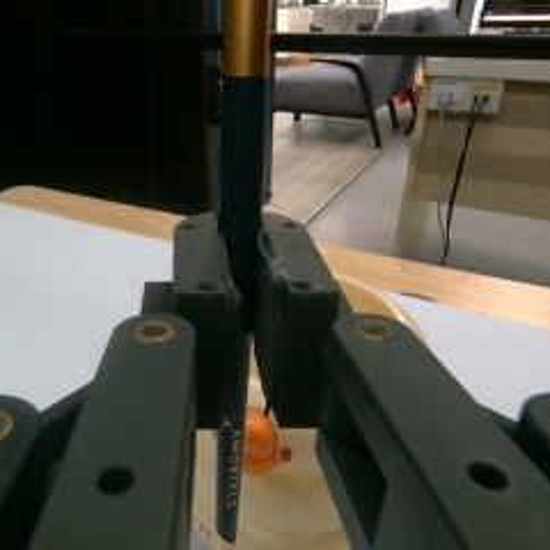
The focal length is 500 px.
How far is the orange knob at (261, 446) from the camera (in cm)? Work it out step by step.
Actual size ≈ 2.0 cm
Opposite edges: (261, 411), (261, 473)
Size in pixels = 473 - 411 = 62 px
Distance = focal length × actual size / size in pixels = 500 × 2.0 / 62 = 16.1 cm
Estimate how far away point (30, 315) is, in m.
0.38
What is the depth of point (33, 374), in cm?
31.9
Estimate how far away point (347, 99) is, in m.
3.09
